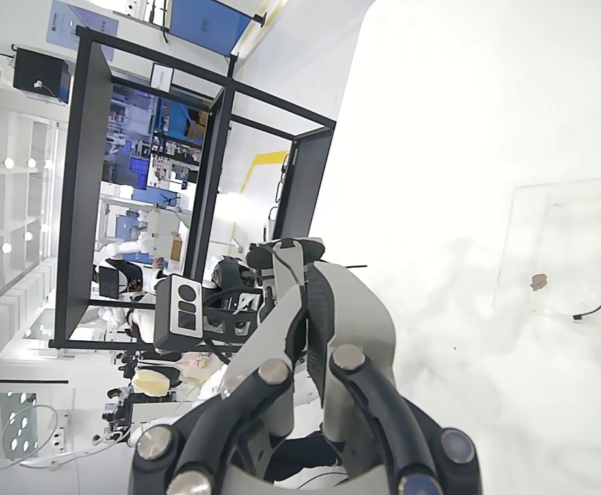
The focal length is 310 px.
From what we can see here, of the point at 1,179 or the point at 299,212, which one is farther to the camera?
the point at 1,179

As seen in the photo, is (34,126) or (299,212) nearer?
(299,212)

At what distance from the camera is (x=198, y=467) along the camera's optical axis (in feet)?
0.198

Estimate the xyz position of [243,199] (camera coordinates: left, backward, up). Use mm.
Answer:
(613, -3409, 477)

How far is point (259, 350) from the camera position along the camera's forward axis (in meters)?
0.091

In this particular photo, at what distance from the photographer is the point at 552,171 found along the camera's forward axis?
24.4 cm

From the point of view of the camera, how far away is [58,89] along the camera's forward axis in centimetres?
373.1

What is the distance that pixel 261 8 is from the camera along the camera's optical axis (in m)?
3.716

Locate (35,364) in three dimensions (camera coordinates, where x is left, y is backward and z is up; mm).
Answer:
(3470, -4068, -1543)

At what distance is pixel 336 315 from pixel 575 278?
22.9cm

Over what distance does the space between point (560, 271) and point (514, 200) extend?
7.6cm

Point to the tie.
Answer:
(362, 266)

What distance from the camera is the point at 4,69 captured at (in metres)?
3.776

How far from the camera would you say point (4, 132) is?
4.282 metres

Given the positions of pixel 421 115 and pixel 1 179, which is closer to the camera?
pixel 421 115

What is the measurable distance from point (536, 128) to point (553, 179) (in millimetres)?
53

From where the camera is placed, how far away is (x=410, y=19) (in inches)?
17.84

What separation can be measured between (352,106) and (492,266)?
0.388m

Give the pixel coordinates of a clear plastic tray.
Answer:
(600, 211)
